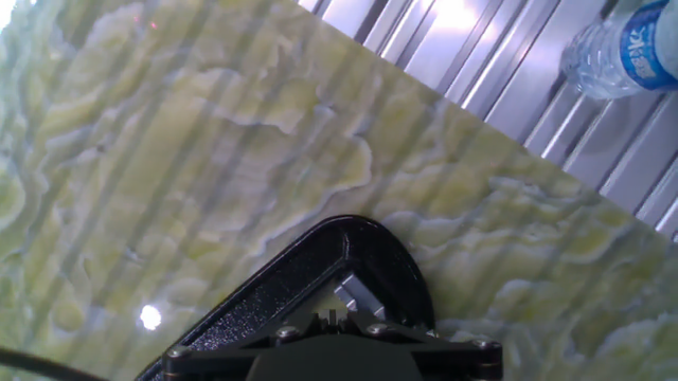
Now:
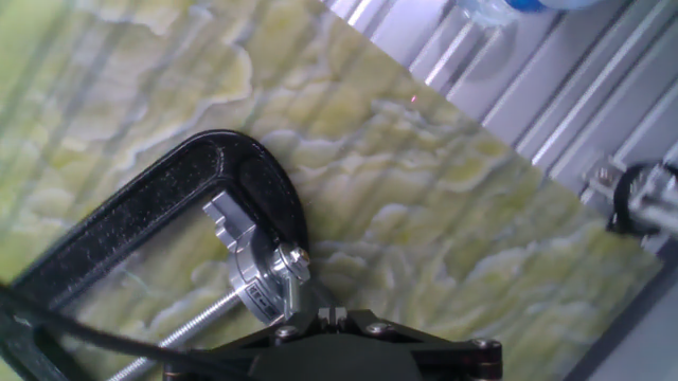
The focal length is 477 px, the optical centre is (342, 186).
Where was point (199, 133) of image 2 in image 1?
[325, 220]
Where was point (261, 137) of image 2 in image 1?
[382, 219]
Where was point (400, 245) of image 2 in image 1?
[525, 320]
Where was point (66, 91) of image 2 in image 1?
[204, 188]
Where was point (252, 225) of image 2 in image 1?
[381, 307]
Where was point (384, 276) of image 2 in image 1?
[509, 354]
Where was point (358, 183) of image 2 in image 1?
[479, 259]
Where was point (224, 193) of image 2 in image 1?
[352, 275]
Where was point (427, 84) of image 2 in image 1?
[543, 157]
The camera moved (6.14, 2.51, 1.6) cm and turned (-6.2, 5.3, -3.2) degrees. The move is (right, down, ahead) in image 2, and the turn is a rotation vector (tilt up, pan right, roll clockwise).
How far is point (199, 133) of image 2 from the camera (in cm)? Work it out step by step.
In image 1: (325, 220)
Lens distortion: small
Corrected for the turn = (325, 220) rotated by (6.2, -5.3, 3.2) degrees = (280, 166)
Parallax in x = 280 - 199 = 81 px
Pixels from centre = 280 - 342 = -62 px
Depth = (focal length * move right - pixels from centre * move ahead) / parallax = (477 * 6.14 - (-62) * 1.6) / 81 = (2928.78 - (-99.2)) / 81 = 3027.98 / 81 = 37.4 cm
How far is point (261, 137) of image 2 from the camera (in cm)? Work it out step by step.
In image 1: (382, 219)
Lens distortion: small
Corrected for the turn = (382, 219) rotated by (6.2, -5.3, 3.2) degrees = (337, 168)
Parallax in x = 337 - 261 = 76 px
Pixels from centre = 337 - 342 = -5 px
Depth = (focal length * move right - pixels from centre * move ahead) / parallax = (477 * 6.14 - (-5) * 1.6) / 76 = (2928.78 - (-8)) / 76 = 2936.78 / 76 = 38.6 cm
